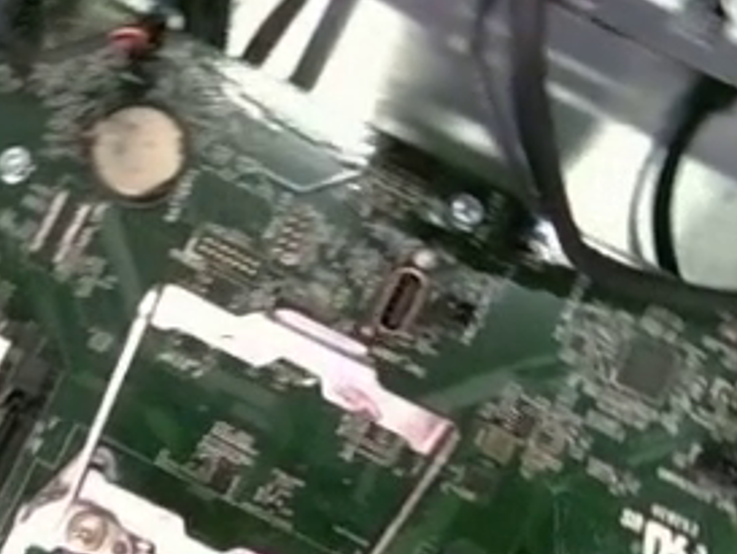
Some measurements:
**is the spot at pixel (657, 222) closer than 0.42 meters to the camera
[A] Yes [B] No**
A

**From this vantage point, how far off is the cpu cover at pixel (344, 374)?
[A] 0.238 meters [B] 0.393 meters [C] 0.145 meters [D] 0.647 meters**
A

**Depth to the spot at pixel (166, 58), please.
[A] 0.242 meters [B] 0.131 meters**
A

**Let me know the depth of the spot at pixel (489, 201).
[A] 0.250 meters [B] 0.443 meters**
A

